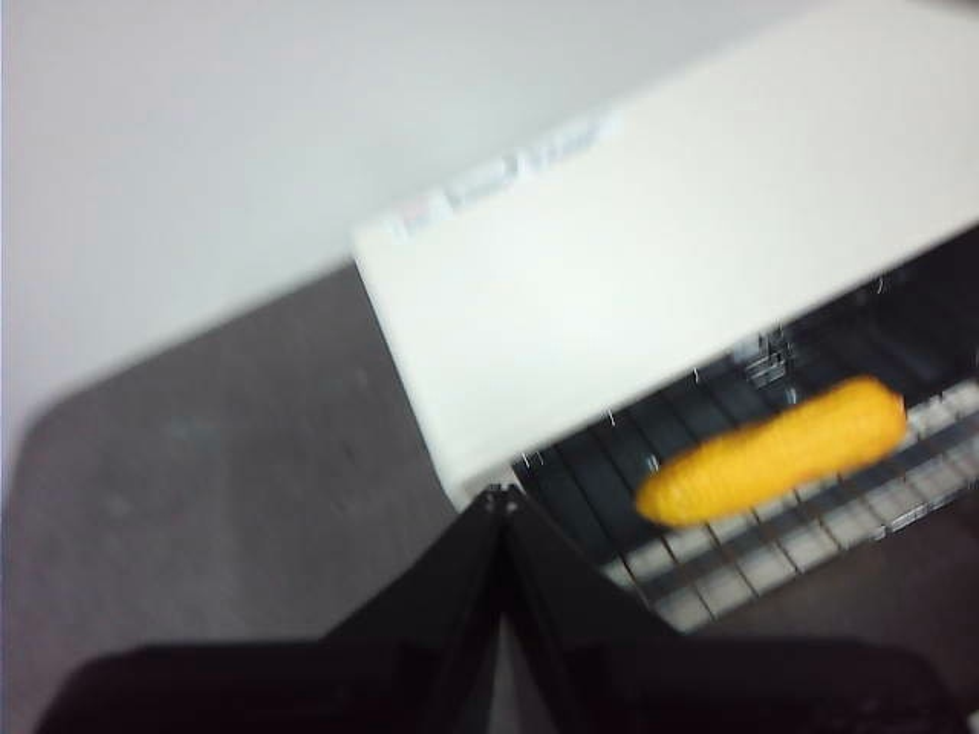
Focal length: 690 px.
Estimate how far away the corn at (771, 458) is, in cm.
35.4
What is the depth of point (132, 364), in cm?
75.7
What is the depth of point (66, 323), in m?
0.701
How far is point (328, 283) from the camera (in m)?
0.758
